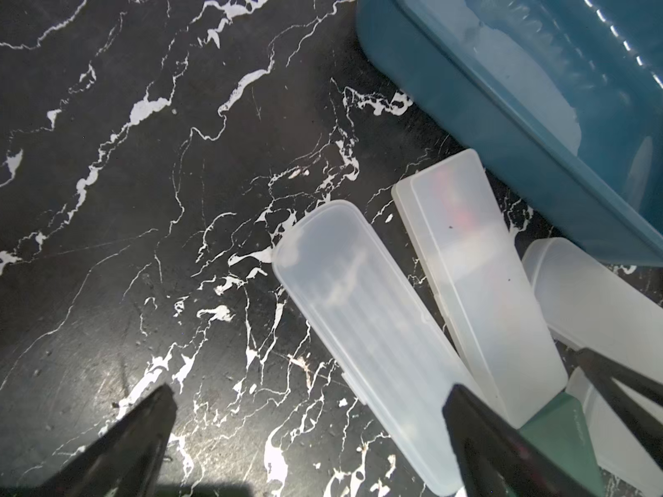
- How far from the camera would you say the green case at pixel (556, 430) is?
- 23.7 cm
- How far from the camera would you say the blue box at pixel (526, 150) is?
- 20.1 cm
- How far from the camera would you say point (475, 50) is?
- 25.9 cm
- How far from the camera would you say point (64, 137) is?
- 16.0 cm
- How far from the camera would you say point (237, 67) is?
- 19.5 cm
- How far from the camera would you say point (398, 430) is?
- 20.9 cm
